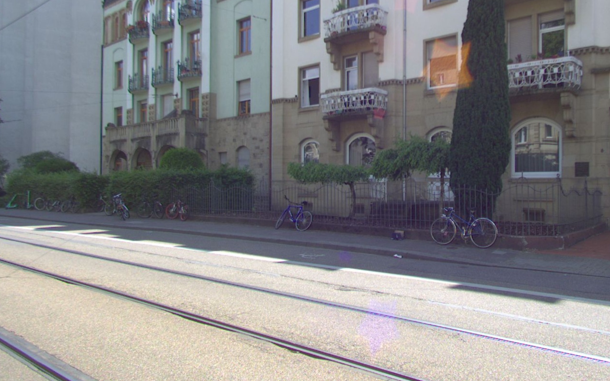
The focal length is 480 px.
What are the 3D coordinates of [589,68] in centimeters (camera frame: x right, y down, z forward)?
(916, -381, 1449)

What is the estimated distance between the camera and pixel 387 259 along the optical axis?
10.4 metres

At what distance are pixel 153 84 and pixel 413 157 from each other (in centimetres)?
2435

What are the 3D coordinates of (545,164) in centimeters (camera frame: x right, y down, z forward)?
(853, -88, 1613)

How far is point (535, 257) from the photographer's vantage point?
32.6ft

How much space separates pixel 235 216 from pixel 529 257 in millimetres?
12674

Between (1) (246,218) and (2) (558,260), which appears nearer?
(2) (558,260)

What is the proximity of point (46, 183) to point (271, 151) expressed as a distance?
575 inches

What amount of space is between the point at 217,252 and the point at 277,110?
47.7 feet

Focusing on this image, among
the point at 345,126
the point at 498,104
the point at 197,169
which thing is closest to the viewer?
the point at 498,104

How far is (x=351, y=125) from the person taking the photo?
70.4 ft

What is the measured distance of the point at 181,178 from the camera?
852 inches

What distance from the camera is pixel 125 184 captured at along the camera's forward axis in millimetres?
23691

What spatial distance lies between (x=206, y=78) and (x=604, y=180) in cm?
2196

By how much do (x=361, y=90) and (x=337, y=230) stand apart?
24.5 feet

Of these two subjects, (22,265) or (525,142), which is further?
(525,142)

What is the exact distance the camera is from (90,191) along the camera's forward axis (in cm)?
2747

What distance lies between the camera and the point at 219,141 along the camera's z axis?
2888 cm

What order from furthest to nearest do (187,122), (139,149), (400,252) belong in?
(139,149), (187,122), (400,252)

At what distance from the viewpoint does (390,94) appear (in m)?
19.9

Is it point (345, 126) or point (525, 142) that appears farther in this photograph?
point (345, 126)

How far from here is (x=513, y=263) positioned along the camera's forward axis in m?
9.47

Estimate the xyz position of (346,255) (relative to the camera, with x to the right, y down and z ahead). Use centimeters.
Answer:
(97, 146, 1113)
